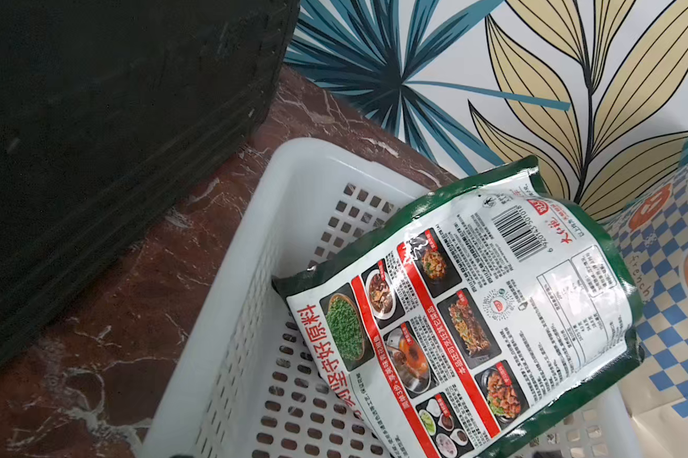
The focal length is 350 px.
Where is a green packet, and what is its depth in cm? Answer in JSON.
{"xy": [466, 321], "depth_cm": 23.0}
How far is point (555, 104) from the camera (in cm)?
46.4
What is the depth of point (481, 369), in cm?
22.7
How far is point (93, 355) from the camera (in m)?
0.206
